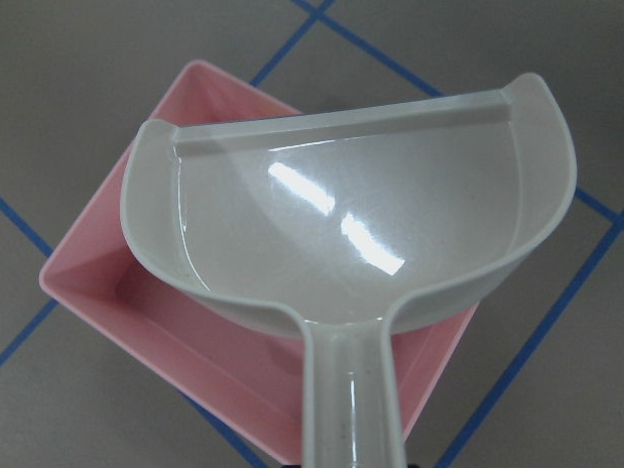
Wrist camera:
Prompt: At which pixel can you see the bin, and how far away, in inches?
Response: 95,275, 17.6 inches

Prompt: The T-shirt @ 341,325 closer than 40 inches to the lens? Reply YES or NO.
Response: I don't see any T-shirt in this image.

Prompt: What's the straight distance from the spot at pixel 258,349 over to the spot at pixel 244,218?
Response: 9.6 inches.

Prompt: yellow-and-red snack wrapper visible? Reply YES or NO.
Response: NO.

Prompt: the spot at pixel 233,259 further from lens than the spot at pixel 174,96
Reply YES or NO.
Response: NO.

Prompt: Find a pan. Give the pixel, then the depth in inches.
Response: 348,226, 9.9 inches

